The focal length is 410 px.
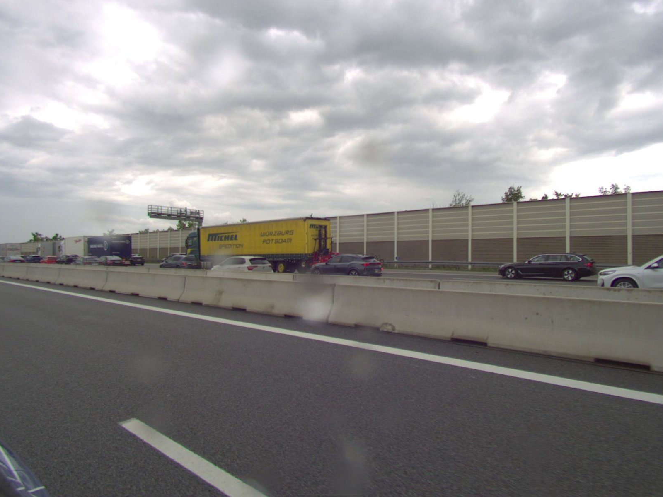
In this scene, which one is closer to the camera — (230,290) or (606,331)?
(606,331)

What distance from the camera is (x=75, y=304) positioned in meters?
12.2

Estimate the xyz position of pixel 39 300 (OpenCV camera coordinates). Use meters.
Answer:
(-9.61, 1.64, 13.60)

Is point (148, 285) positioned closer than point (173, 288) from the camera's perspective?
No

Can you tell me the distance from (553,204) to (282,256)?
2227 centimetres

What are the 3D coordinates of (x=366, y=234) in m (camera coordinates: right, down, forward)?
(3.86, -1.53, 45.97)

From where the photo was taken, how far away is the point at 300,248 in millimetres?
29007

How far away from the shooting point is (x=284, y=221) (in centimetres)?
3006

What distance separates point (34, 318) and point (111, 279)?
6.56 m

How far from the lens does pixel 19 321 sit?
9.25 m

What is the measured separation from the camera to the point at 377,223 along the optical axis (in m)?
45.0

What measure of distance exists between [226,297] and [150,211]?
52517 mm

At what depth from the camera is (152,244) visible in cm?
7899

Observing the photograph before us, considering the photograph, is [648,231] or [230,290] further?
[648,231]

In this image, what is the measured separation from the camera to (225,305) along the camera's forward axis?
35.6 ft

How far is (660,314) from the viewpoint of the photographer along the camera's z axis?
511 cm

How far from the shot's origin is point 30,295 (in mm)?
15396

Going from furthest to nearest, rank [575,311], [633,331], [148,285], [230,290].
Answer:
[148,285], [230,290], [575,311], [633,331]

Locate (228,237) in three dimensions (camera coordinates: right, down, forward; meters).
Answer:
(-8.60, -0.85, 34.49)

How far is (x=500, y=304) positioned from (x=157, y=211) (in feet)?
197

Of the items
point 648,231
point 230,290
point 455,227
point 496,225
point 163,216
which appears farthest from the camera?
point 163,216

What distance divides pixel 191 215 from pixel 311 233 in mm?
39398

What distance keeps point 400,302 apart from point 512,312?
6.38 feet
